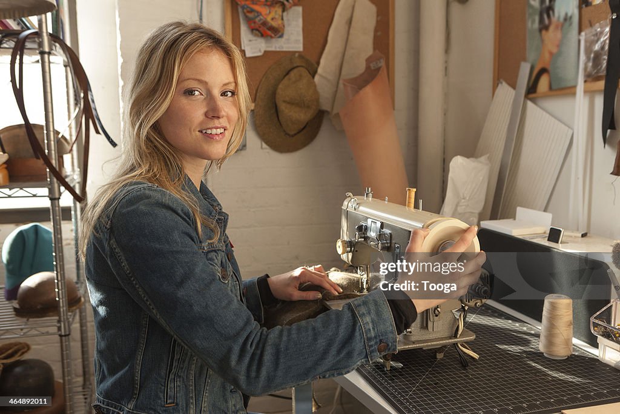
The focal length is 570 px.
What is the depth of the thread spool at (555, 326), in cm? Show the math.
Edges: (557, 294), (557, 359)
Actual size ≈ 17.3 cm
Size in the image = 359 − 294 = 65 px
Depth = focal length × actual size / size in the image = 570 × 17.3 / 65 = 151.7 cm
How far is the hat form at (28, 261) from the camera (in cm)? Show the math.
Edges: (15, 228), (15, 300)
Actual size ≈ 27.7 cm
Size in the image = 300 − 228 = 72 px
Depth = focal length × actual size / size in the image = 570 × 27.7 / 72 = 219.3 cm
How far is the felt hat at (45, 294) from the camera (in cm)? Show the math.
Edges: (13, 307), (81, 297)
Actual size ≈ 25.5 cm
Size in the image = √((81 − 13)² + (307 − 297)²) = 69 px
Depth = focal length × actual size / size in the image = 570 × 25.5 / 69 = 210.7 cm
